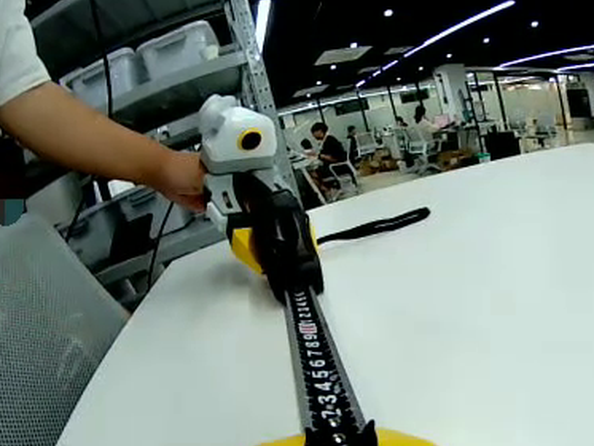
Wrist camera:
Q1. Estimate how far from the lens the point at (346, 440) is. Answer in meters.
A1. 0.100 meters

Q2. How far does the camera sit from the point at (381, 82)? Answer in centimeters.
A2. 582.0 centimeters

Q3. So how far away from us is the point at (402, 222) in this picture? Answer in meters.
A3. 0.371 meters

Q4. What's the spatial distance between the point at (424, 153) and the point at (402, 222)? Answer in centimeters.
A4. 512.6 centimeters

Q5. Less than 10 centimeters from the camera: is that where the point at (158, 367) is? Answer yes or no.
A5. no

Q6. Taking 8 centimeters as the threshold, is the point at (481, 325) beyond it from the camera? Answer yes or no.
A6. yes

